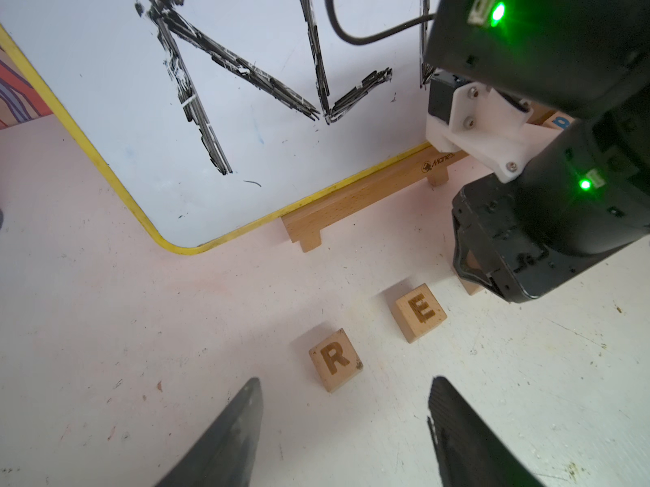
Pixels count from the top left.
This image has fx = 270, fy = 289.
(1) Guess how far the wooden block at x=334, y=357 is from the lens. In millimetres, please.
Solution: 192 mm
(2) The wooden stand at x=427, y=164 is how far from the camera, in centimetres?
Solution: 24.1 cm
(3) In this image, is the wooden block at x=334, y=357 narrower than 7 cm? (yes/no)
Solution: yes
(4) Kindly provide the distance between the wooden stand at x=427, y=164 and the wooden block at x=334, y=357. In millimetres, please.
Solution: 168 mm
